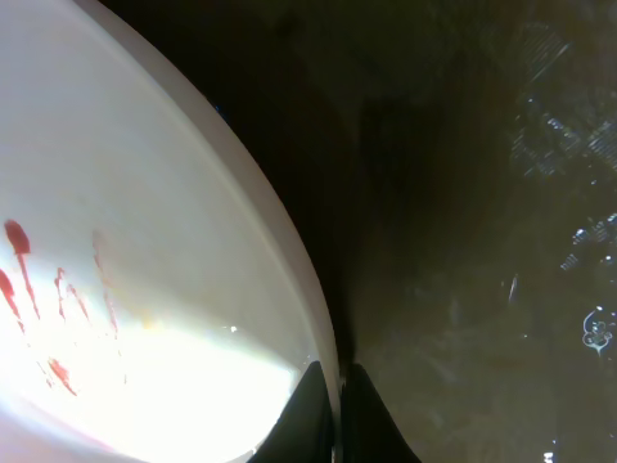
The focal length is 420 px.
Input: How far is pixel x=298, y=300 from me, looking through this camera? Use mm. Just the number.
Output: 97
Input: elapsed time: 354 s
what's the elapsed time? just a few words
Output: 354 s
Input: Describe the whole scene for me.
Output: A large white, curved, plate-like object with red streaks and drips on it fills the left side. The rest is a dark, shiny surface with some glints and pale marks. Dark pointed gripper tips show at the bottom edge, right by the rim of the white object.
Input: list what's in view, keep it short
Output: White plate-like object with red marks, dark shiny surface, black gripper tips
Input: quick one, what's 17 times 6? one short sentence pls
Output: 17 times 6 is 102.
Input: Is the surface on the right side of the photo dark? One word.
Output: Yes
